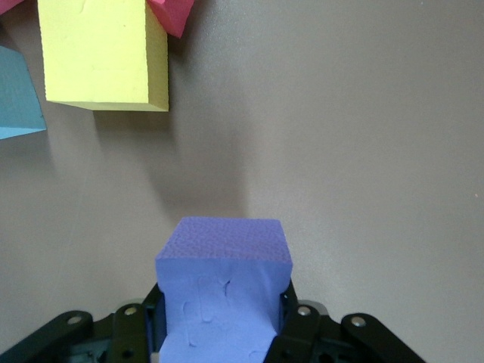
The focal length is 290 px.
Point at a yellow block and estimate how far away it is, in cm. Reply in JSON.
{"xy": [104, 47], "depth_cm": 17.4}
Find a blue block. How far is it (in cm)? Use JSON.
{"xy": [224, 268], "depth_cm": 12.7}
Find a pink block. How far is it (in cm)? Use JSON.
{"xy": [172, 13], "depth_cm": 19.1}
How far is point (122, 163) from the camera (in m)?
0.245
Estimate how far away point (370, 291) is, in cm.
27.2
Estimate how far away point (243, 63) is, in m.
0.236
